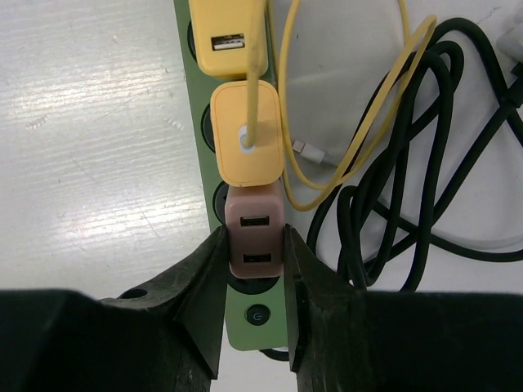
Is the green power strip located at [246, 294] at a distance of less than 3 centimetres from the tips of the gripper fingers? no
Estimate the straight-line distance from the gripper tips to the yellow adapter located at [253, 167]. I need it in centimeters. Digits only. 3.5
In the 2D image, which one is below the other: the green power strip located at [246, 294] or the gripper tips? the green power strip located at [246, 294]
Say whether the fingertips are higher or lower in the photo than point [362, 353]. higher
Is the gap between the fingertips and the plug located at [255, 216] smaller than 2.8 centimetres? yes
